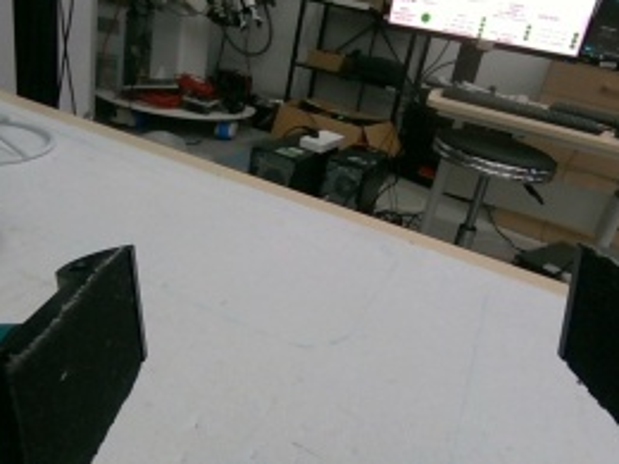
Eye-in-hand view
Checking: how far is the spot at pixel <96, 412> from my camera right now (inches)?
around 2.9 inches
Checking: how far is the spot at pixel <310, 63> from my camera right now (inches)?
around 129.1 inches
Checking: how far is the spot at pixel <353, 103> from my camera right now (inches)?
around 135.7 inches
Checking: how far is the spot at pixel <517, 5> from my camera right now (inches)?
around 63.4 inches
